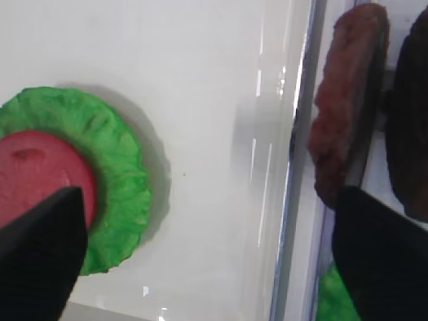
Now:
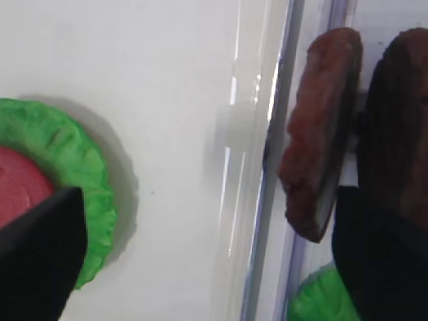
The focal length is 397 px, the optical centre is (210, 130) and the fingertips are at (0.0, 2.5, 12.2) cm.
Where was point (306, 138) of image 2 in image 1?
[334, 109]
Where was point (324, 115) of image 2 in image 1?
[352, 86]
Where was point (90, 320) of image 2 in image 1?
[126, 297]
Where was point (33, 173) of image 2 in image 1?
[72, 157]
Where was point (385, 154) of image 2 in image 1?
[413, 126]
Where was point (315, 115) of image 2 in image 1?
[342, 87]
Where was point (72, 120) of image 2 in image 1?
[108, 105]
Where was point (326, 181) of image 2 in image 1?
[355, 154]
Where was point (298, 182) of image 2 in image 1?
[327, 153]
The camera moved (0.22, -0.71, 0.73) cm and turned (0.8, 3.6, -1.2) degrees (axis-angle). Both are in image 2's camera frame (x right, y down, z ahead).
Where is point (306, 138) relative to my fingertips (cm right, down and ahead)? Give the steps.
In image 1: (334, 109)
Lens distortion: small
Without the rotation = (334, 109) rotated by (-0.8, -3.6, 1.2) degrees = (307, 117)
Parallax in y = 117 − 138 = -21 px
Pixels from centre = 117 − 130 = -13 px
Depth = (focal length × move down − pixels from centre × move ahead) / parallax = (397 × (-0.71) − (-13) × 0.73) / (-21) = (-281.87 − (-9.49)) / (-21) = -272.38 / (-21) = 13.0 cm
Right of the camera = (x − centre x) × depth / focal length = (306 − 210) × 13.0 / 397 = 3.1 cm
Down from the camera = (y − centre y) × depth / focal length = (138 − 130) × 13.0 / 397 = 0.3 cm
From the fingertips = (right, down, depth) − fingertips = (3.1, 0.3, 13.0) − (0.0, 2.5, 12.2) = (3.1, -2.2, 0.8) cm
Between the fingers? no
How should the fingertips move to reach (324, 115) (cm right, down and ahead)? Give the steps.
In image 1: (352, 86)
Lens distortion: small
Without the rotation = (352, 86) rotated by (-0.8, -3.6, 1.2) degrees = (325, 95)
Parallax in y = 95 − 115 = -20 px
Pixels from centre = 95 − 130 = -35 px
Depth = (focal length × move down − pixels from centre × move ahead) / parallax = (397 × (-0.71) − (-35) × 0.73) / (-20) = (-281.87 − (-25.55)) / (-20) = -256.32 / (-20) = 12.8 cm
Right of the camera = (x − centre x) × depth / focal length = (324 − 210) × 12.8 / 397 = 3.7 cm
Down from the camera = (y − centre y) × depth / focal length = (115 − 130) × 12.8 / 397 = -0.5 cm
From the fingertips = (right, down, depth) − fingertips = (3.7, -0.5, 12.8) − (0.0, 2.5, 12.2) = (3.7, -3.0, 0.6) cm
Between the fingers? no
